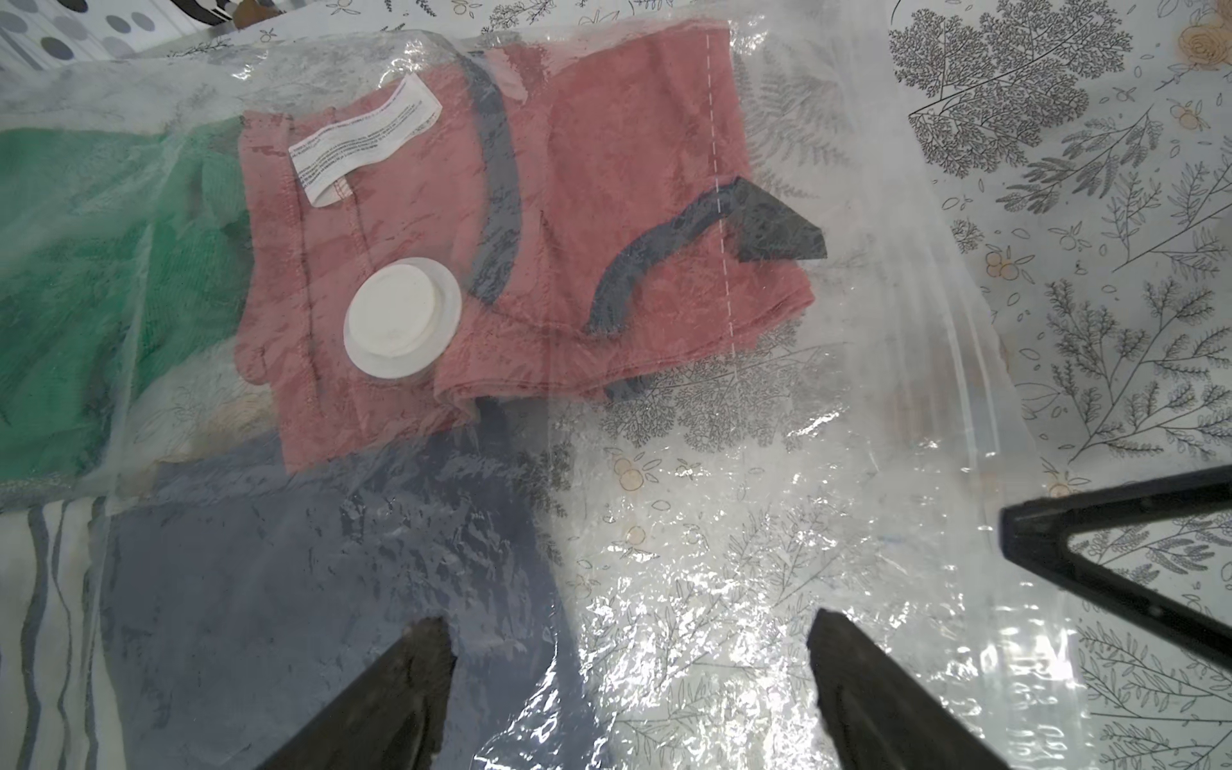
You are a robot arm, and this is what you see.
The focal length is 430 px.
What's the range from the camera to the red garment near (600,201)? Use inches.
8.1 in.
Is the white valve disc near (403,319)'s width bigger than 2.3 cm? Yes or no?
Yes.
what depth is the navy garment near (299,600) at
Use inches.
7.8 in.
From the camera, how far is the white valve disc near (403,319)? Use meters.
0.180 m.
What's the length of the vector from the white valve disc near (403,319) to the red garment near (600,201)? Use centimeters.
10.2 cm.
